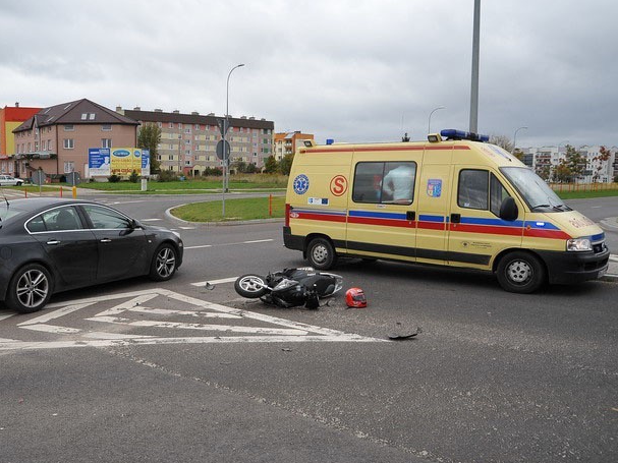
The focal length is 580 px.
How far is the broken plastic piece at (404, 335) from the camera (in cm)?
618.8
